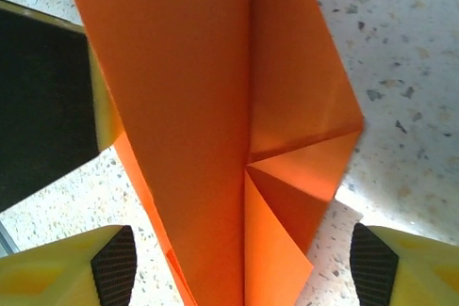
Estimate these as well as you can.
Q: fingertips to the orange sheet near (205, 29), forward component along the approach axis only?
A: around 34 mm
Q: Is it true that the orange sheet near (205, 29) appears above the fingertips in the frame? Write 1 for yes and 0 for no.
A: 1
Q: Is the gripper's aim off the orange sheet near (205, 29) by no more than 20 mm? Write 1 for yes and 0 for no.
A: 0
